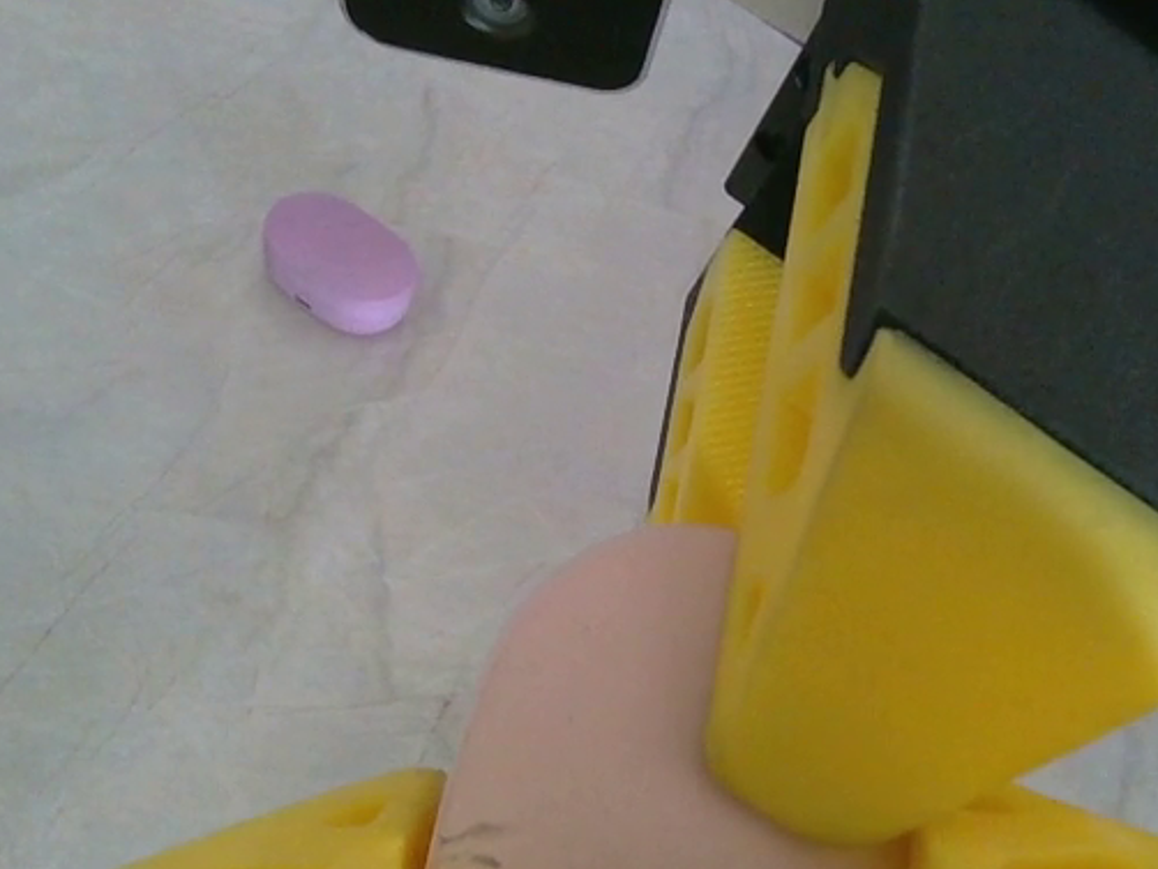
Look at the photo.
**need width of the purple oval plastic case
(A) 0.8 in
(B) 0.5 in
(C) 1.7 in
(D) 1.1 in**
(C) 1.7 in

**The purple oval plastic case length?
(A) 4.1 in
(B) 2.4 in**
(B) 2.4 in

**please estimate depth for the purple oval plastic case
(A) 53.1 in
(B) 6.5 in
(C) 13.0 in
(D) 26.3 in**
(C) 13.0 in

